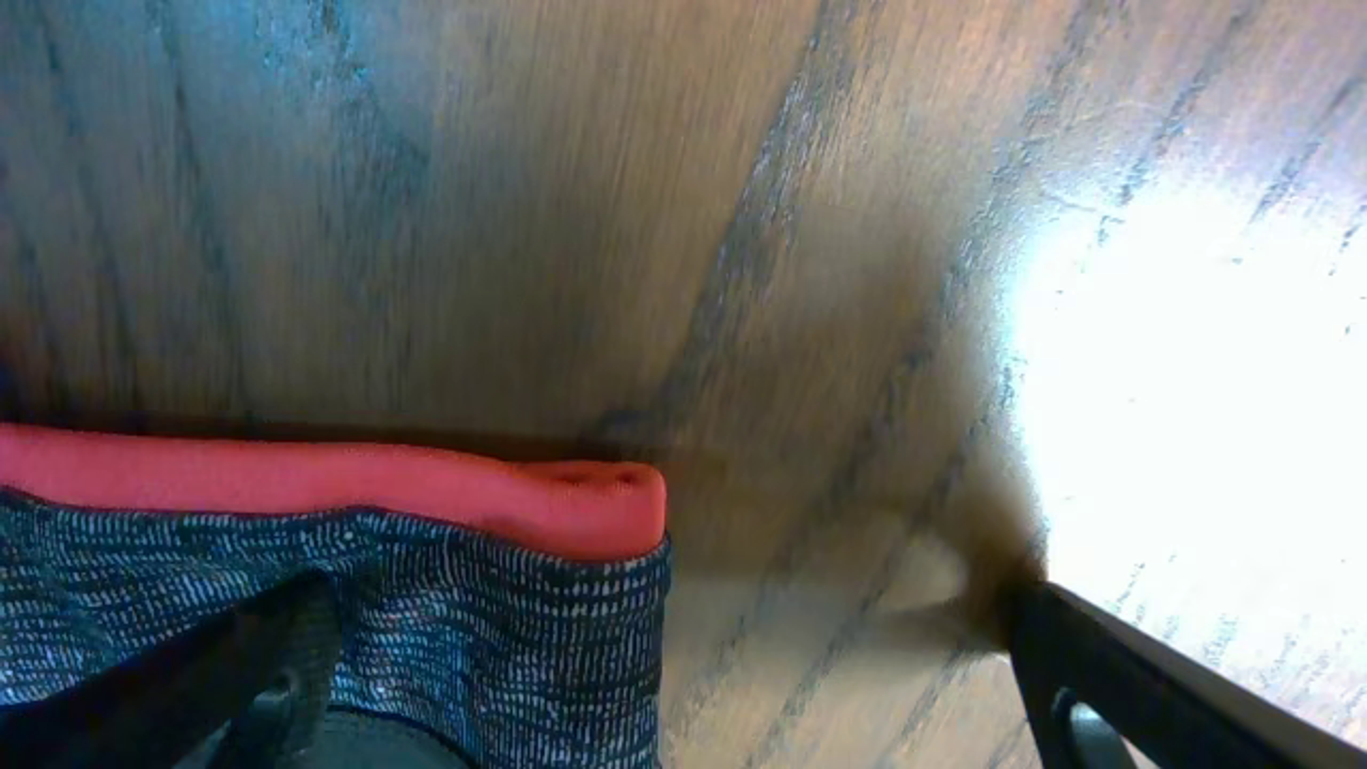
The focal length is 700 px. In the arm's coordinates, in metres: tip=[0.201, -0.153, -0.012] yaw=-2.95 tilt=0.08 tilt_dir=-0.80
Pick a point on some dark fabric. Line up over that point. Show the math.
Dark fabric: pixel (500, 650)
Where the gripper would land: (675, 635)
Offset right in the image ≈ -0.022 m
Offset up in the image ≈ 0.003 m
Image right, in the arm's axes = (cos(yaw), sin(yaw)) = (cos(-2.95), sin(-2.95)) = (-0.982, -0.190)
Image up, in the arm's axes = (-sin(yaw), cos(yaw)) = (0.190, -0.982)
Move = offset right * image right + offset up * image up = -0.022 * (-0.982, -0.190) + 0.003 * (0.190, -0.982) = (0.022, 0.001) m
New position = tip + move = (0.201, -0.153) + (0.022, 0.001) = (0.223, -0.152) m
Length of the move = sqrt(0.022^2 + 0.001^2) = 0.022 m
Lined up already (within 0.02 m)? 0.022 >= 0.02, so no
